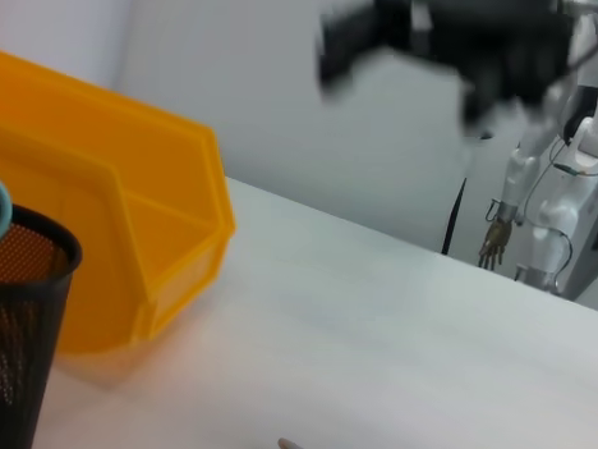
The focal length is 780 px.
From where the picture was taken, the surface at (100, 82) is about 85 cm away.
The surface at (210, 403) has a depth from the camera of 44 cm.
From where the picture was taken, the surface at (306, 430) is about 44 cm away.
Measured in 3D, the distance from the surface at (341, 284) to the surface at (165, 261) is 19 cm.
The surface at (288, 218) sits 78 cm from the camera.
The estimated depth of the surface at (341, 284) from the camera is 66 cm.
A string stretched from the surface at (100, 82) to the surface at (306, 430) would measure 54 cm.
